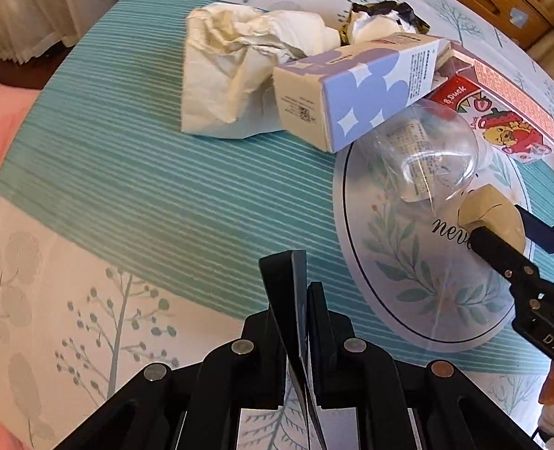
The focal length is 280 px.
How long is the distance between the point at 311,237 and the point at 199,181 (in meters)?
0.068

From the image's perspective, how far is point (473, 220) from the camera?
0.150 m

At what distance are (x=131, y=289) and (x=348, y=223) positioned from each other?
125 mm

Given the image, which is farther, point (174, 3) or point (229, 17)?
point (174, 3)

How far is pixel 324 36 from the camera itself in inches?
4.49

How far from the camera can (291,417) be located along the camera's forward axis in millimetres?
128

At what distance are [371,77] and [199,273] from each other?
0.393 ft

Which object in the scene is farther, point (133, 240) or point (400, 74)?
point (133, 240)

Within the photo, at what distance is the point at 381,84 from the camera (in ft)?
0.324

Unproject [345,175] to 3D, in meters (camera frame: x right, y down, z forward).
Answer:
(0.040, -0.029, 0.161)

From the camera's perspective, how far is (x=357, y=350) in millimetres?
71

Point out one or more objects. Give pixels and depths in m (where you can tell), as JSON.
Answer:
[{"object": "crumpled cream paper bag", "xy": [232, 68], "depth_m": 0.110}, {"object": "packet", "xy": [490, 215], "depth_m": 0.143}, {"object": "thin dark card", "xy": [296, 321]}]

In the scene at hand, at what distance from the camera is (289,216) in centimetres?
15.2

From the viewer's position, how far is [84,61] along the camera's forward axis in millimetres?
161

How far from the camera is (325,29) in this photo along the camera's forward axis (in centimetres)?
11.4

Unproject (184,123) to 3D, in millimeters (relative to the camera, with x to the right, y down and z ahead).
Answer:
(-49, -53, 137)

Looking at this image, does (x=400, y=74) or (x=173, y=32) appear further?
(x=173, y=32)

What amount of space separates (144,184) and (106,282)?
5.9 cm
